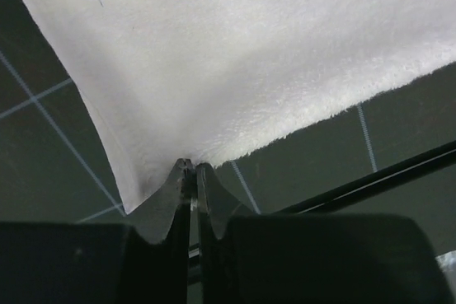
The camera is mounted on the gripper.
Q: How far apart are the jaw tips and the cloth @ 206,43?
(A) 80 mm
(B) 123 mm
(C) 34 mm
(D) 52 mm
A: A
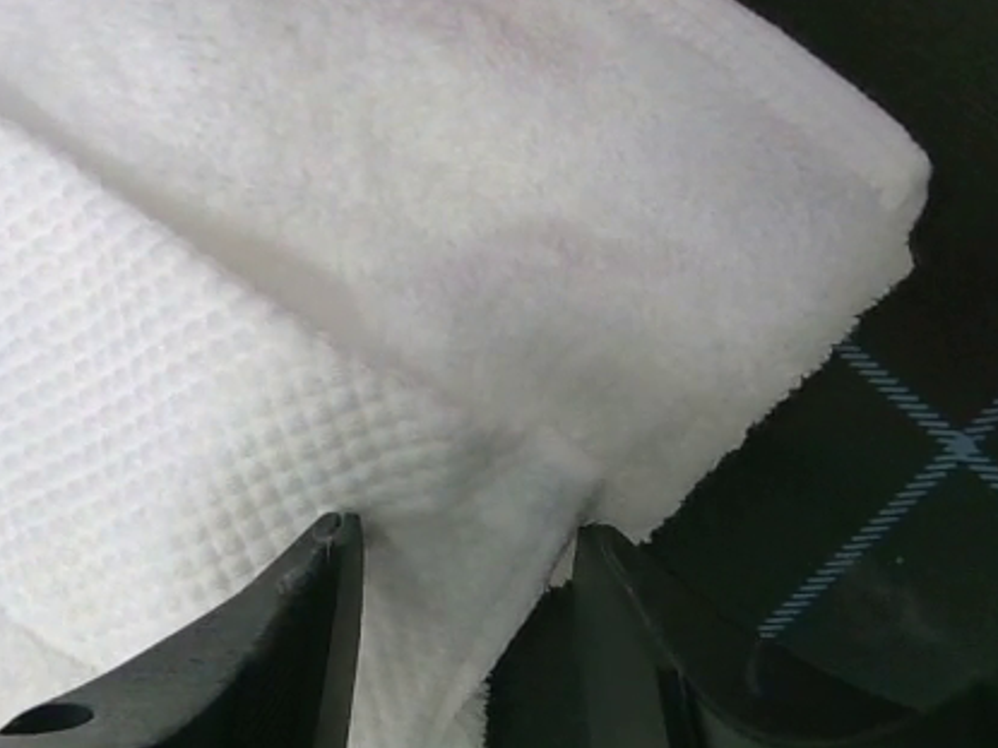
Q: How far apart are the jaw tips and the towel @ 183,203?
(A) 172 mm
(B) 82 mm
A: B
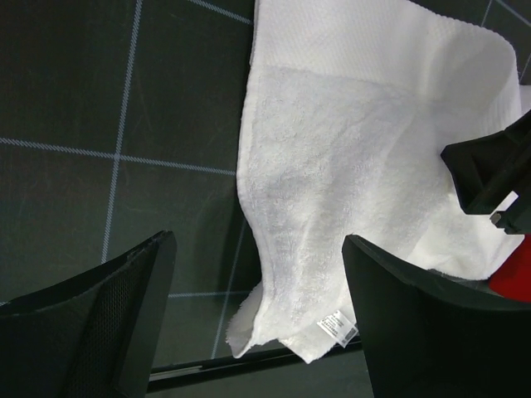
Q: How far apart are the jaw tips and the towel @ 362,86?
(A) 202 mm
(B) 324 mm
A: A
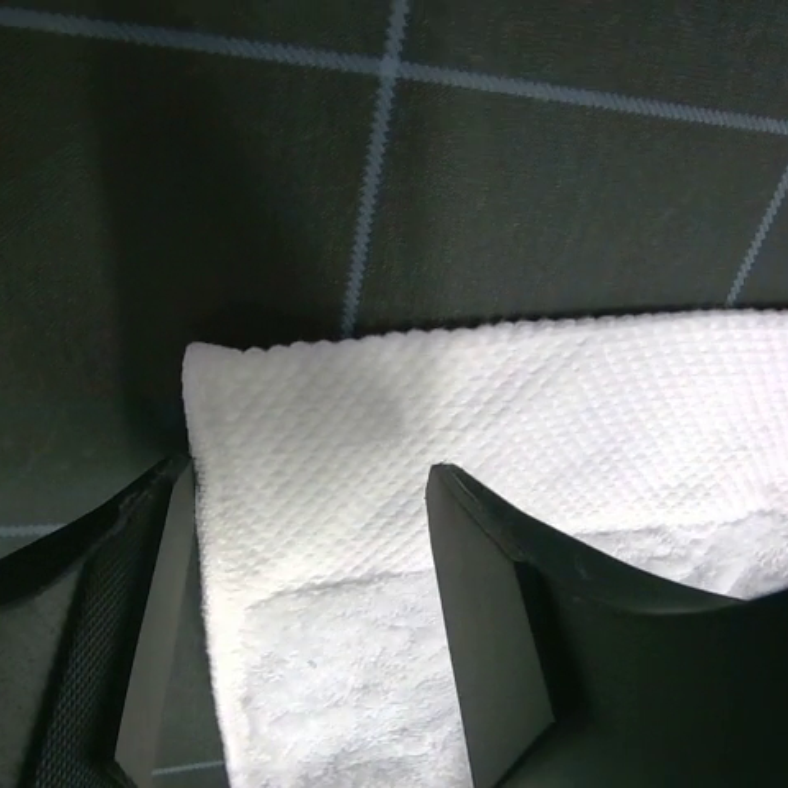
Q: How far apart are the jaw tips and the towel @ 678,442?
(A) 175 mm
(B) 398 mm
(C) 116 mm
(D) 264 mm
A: C
